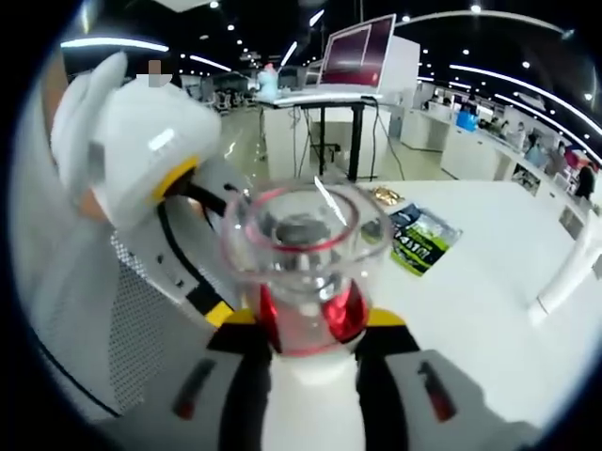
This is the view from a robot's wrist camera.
(1) Say which is nearer to the lens: the green-and-black printed packet at (420, 241) or the small gold packet at (386, 194).
A) the green-and-black printed packet
B) the small gold packet
Solution: A
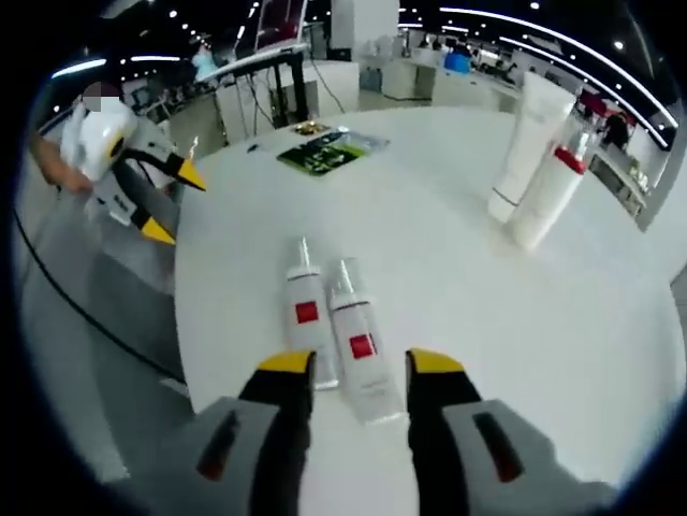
(2) Say which is nearer to the lens: the white tube at (522, 145) or the spot at pixel (429, 104).
A) the spot at pixel (429, 104)
B) the white tube at (522, 145)
Solution: B
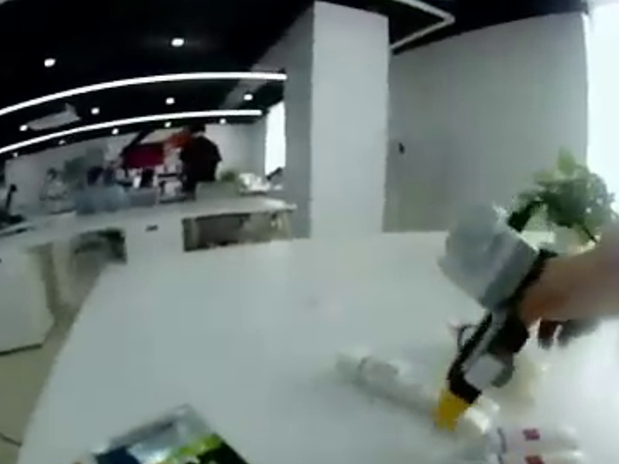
(3) Say which is nearer to the lens: the bench at (286, 370) or the spot at pixel (145, 451).
A) the bench at (286, 370)
B) the spot at pixel (145, 451)
Solution: B
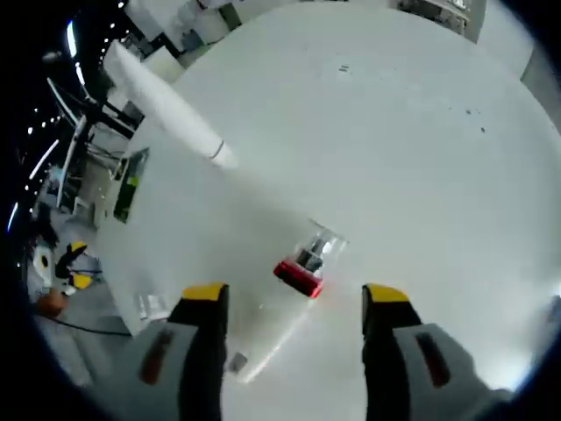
(4) Say which is nearer to the lens: the white squeeze tube at (166, 105) or the spot at pixel (177, 281).
A) the spot at pixel (177, 281)
B) the white squeeze tube at (166, 105)
Solution: B
